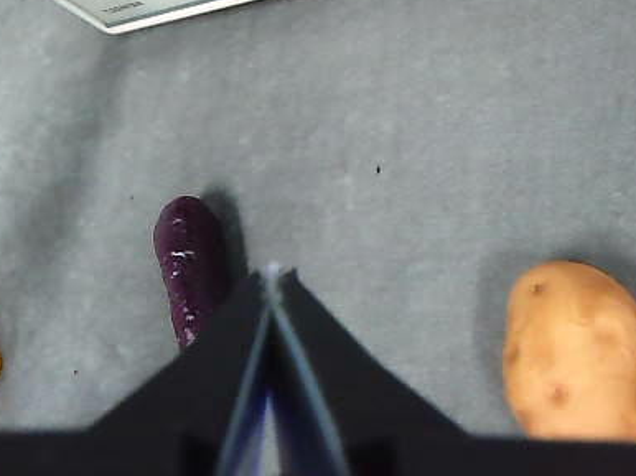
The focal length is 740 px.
How far is the potato at pixel <579, 350> from the end of the gripper fingers?
A. 17 in
B. 3 in
C. 9 in
D. 5 in
Answer:
C
